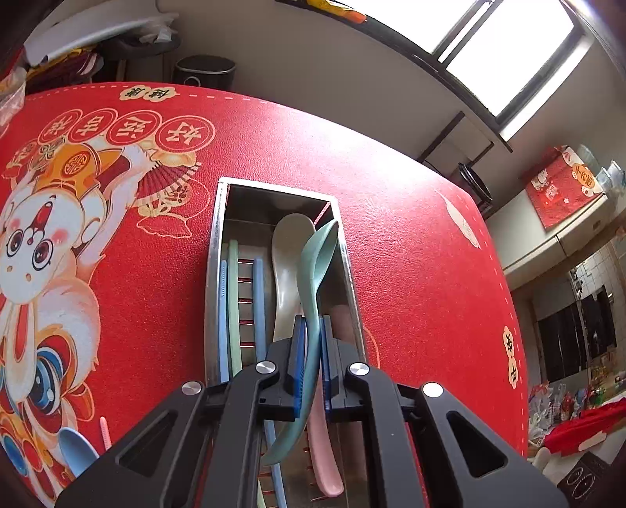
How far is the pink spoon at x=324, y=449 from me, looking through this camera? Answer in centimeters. Looks like 12.6 centimeters.
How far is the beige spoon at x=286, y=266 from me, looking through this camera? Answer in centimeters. Looks like 18.4 centimeters.
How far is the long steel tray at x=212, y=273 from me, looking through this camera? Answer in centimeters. Looks like 12.6 centimeters.
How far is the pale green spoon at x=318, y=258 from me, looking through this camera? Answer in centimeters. Looks like 14.7 centimeters.
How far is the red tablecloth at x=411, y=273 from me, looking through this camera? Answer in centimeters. Looks like 25.6 centimeters.
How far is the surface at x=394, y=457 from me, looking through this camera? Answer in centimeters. Looks like 4.2 centimeters.
